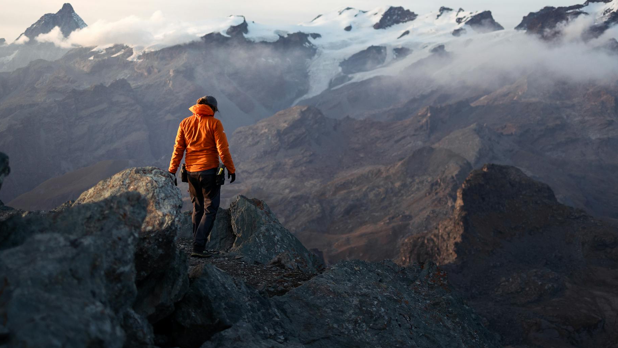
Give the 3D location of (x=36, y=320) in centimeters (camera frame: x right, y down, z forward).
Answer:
(-201, 108, 403)

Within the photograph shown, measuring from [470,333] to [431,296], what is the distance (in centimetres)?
131

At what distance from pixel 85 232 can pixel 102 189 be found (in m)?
2.60

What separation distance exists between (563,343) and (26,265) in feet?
154

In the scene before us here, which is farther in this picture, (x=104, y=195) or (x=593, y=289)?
(x=593, y=289)

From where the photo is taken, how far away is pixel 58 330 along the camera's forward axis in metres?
4.02

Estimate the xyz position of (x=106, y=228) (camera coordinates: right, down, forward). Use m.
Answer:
(-2.00, 0.54, 5.34)

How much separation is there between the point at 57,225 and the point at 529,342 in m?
45.0

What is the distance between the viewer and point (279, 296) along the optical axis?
8.72 metres

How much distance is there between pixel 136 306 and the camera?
5899mm

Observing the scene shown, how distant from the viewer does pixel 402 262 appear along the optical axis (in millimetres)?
60587

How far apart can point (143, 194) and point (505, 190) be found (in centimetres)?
6356

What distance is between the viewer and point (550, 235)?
59937mm

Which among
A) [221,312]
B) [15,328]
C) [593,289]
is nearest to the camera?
[15,328]

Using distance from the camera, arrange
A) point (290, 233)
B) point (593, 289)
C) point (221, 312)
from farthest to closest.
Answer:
point (593, 289) → point (290, 233) → point (221, 312)

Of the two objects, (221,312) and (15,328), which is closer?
(15,328)

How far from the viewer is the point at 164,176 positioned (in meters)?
7.23

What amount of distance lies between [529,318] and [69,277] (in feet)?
158

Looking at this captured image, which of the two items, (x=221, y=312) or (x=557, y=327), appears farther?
(x=557, y=327)

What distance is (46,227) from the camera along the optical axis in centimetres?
554

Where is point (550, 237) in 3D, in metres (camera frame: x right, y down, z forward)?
(28.18, 7.38, 59.67)

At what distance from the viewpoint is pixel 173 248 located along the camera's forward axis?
626 cm

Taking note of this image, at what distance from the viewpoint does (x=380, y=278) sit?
11037 millimetres
